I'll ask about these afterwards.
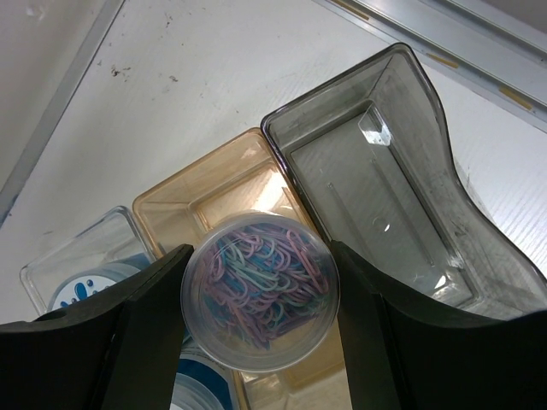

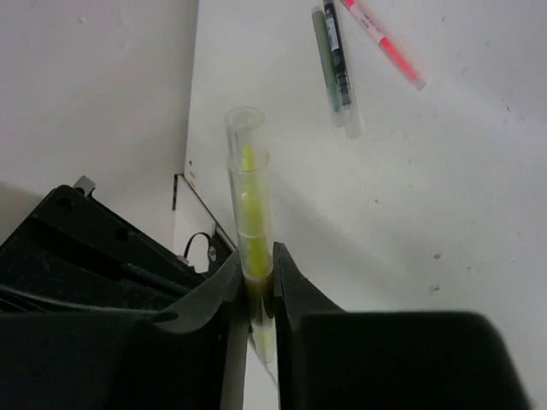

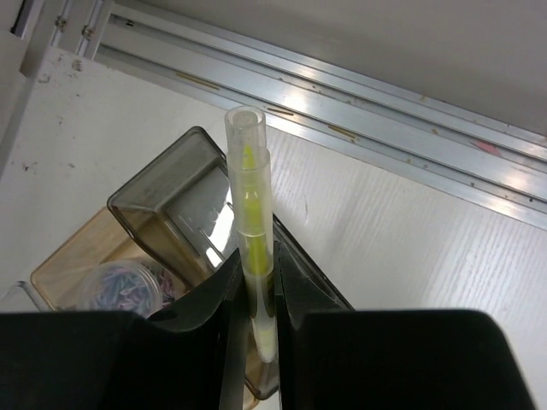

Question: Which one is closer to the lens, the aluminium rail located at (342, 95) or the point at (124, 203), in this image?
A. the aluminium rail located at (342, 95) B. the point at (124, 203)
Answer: B

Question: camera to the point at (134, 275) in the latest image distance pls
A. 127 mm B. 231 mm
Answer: B

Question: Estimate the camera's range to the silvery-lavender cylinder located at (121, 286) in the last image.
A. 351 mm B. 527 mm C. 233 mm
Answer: C

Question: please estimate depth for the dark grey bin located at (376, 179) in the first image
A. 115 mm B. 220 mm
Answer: B

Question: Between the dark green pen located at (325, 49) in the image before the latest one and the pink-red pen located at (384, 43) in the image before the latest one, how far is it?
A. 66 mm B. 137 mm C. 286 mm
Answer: A

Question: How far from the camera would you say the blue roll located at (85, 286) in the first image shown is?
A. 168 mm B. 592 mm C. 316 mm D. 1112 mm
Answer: A

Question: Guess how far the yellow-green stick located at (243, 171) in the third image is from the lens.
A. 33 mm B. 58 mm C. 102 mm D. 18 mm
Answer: C

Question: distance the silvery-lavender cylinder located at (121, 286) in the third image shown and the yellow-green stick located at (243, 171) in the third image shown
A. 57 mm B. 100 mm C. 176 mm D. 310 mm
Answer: C

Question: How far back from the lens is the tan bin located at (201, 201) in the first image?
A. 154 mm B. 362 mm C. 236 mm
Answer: C

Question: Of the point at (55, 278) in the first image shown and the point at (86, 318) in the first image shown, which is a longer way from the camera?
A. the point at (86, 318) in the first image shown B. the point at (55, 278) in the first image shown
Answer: B

